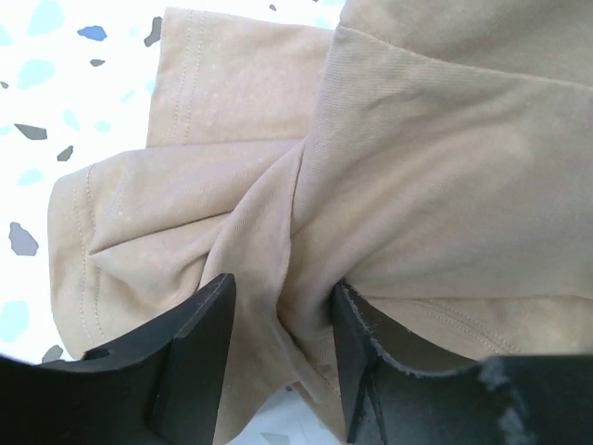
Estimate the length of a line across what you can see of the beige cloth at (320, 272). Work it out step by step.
Real span ≈ 20.8 cm
Endpoints: (320, 31), (320, 416)
Span in the image = 416 - 31 = 385 px
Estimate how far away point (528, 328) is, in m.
0.185
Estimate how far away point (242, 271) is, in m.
0.151
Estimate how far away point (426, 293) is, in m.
0.174
